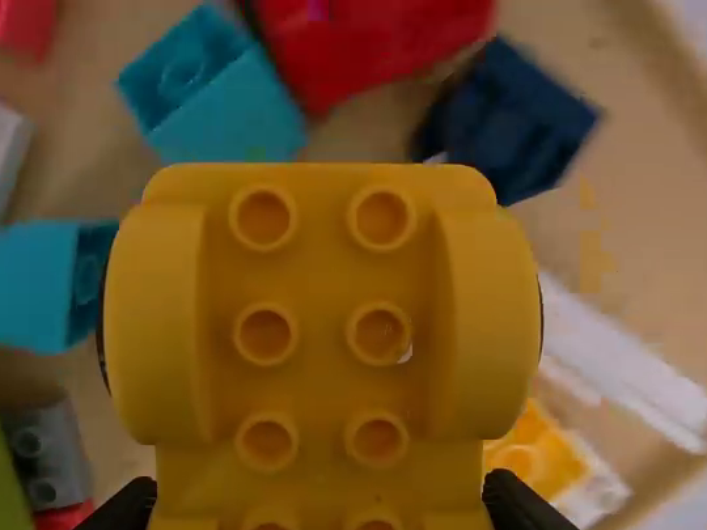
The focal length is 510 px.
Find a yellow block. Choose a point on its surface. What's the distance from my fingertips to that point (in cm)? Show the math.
Where the fingertips would meet: pixel (321, 504), depth ≈ 9.5 cm
Yellow block: pixel (324, 327), depth ≈ 7.2 cm
Forward = object depth - fingertip depth = 7.2 - 9.5 = -2.3 cm
Right of the fingertips ≈ 0.0 cm
Down from the fingertips ≈ -3.3 cm
Total distance = sqrt(forward^2 + right^2 + down^2) = sqrt((-2.3)^2 + 0.0^2 + (-3.3)^2) = 4.0 cm
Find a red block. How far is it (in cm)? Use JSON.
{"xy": [335, 49], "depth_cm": 11.5}
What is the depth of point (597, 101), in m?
0.141
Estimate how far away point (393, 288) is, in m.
0.072
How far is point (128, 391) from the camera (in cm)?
6.5
